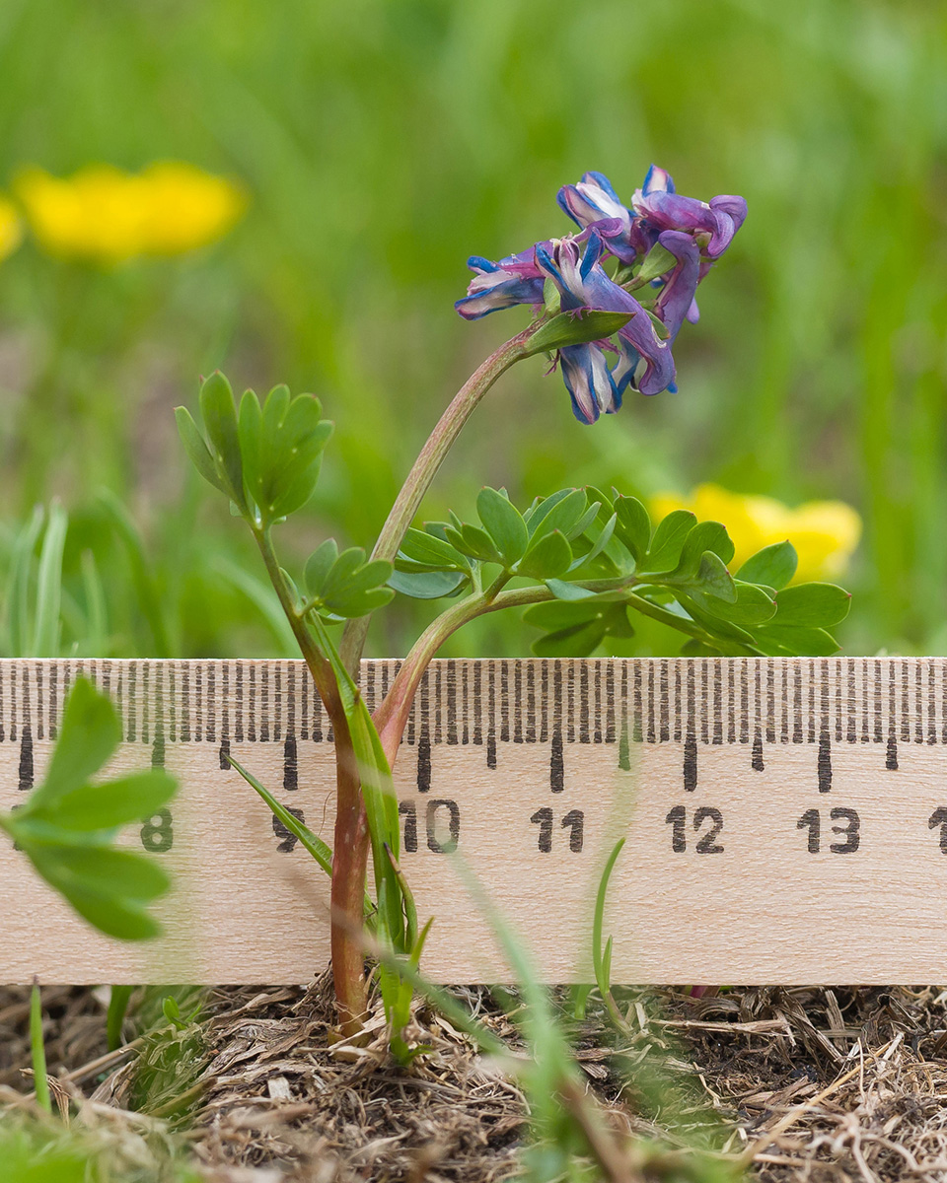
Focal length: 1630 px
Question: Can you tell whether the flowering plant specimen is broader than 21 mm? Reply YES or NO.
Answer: YES

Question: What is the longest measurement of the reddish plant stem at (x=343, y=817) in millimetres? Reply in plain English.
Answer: End to end, the reddish plant stem at (x=343, y=817) spans about 36 mm.

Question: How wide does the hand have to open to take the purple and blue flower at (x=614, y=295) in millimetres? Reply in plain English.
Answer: The true width of the purple and blue flower at (x=614, y=295) is 17 mm.

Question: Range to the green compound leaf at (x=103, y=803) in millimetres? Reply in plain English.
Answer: Along the camera's viewing axis, the green compound leaf at (x=103, y=803) is 105 mm out.

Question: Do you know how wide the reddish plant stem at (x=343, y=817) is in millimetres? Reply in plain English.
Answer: From the image, the width of the reddish plant stem at (x=343, y=817) is estimated at 2 mm.

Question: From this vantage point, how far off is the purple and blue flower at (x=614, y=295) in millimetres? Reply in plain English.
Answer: Seen from the camera, the purple and blue flower at (x=614, y=295) lies at a depth of 114 mm.

